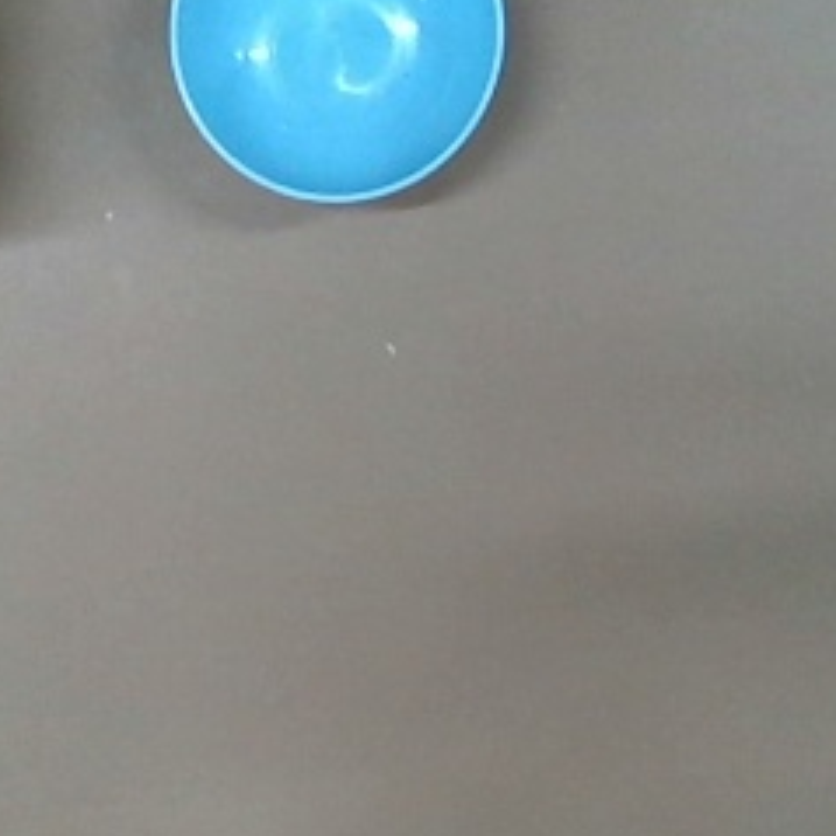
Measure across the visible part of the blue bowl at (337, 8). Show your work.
Actual size ≈ 13.5 cm
Opposite edges: (173, 31), (501, 31)
Size in pixels = 501 − 173 = 328 px
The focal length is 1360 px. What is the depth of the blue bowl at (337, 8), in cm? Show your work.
Depth = focal length × actual size / size in pixels = 1360 × 13.5 / 328 = 56.0 cm
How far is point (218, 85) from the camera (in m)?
0.571
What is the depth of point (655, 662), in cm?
63.0
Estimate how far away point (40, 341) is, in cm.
61.6
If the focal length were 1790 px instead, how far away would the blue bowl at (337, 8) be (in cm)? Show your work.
Depth = focal length × actual size / size in pixels = 1790 × 13.5 / 328 = 73.7 cm
